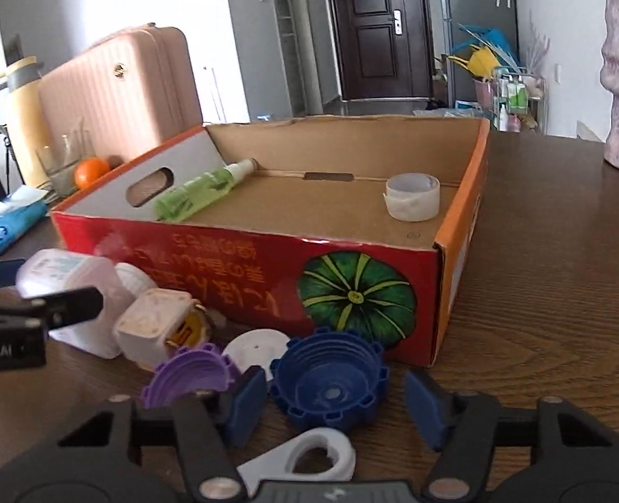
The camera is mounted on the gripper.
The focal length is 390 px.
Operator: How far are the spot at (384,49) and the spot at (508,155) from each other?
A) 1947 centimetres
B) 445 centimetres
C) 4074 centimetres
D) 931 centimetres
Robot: B)
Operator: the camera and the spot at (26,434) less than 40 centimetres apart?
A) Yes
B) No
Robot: A)
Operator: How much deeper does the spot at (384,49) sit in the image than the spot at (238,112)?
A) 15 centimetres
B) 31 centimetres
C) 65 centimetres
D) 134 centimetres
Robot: D)
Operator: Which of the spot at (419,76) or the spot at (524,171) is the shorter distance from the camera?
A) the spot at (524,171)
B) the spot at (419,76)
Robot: A)
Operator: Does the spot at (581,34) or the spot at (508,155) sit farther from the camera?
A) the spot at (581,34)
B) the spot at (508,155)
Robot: A)
